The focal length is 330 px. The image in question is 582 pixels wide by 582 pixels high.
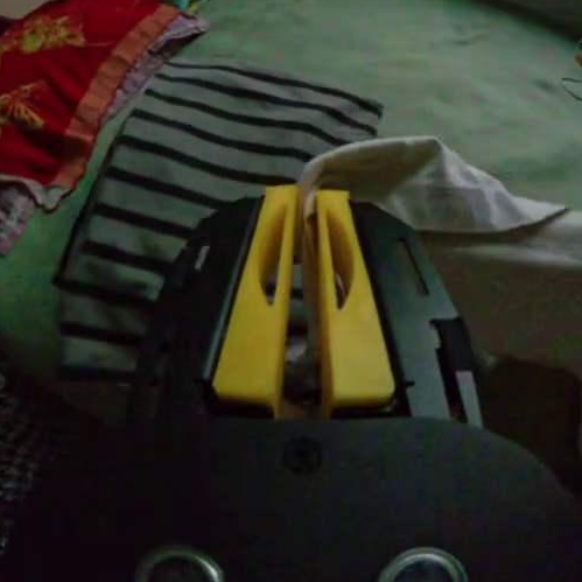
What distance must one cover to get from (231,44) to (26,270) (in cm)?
59.3

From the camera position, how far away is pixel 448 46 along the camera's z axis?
63.2 cm

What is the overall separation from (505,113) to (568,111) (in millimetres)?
283

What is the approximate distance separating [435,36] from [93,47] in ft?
2.73

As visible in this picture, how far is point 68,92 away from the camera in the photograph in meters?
0.41

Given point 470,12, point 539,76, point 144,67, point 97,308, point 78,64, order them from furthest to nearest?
point 470,12 > point 539,76 > point 144,67 > point 78,64 > point 97,308

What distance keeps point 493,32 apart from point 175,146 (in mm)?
1113

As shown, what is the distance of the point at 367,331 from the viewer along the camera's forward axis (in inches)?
3.06

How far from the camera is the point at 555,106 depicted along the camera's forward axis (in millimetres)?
579

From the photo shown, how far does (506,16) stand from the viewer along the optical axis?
0.79 m

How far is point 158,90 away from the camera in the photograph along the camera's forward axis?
0.987 feet

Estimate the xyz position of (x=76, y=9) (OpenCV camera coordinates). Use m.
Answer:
(-0.473, -0.545, 0.430)

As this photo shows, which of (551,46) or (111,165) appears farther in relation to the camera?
(551,46)

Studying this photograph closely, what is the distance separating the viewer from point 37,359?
36.7 cm

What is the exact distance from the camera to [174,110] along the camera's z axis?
299 mm

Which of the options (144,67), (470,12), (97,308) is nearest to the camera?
(97,308)

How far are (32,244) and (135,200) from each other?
258 millimetres

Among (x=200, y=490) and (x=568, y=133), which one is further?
(x=568, y=133)

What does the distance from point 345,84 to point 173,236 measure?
460mm

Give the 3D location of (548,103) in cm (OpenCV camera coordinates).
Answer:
(66.4, -43.6, 58.1)

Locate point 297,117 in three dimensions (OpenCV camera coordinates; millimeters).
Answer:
(7, -192, 332)

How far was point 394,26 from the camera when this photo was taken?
2.105ft
